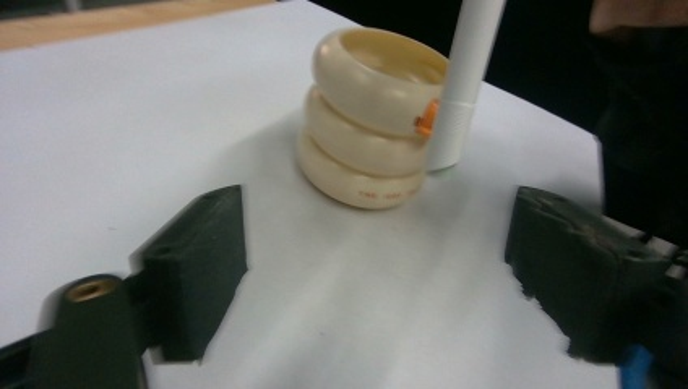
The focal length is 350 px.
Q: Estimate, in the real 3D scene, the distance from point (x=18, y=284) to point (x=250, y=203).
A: 12.3 centimetres
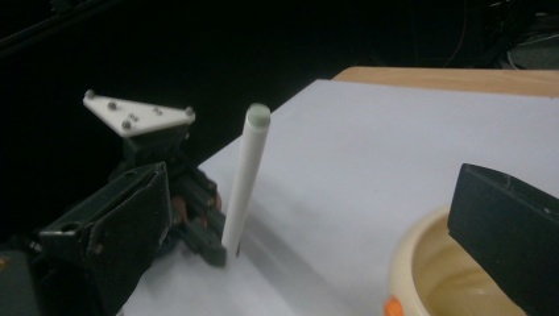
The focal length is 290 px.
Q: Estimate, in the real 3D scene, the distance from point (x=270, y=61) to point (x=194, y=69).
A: 35.2 centimetres
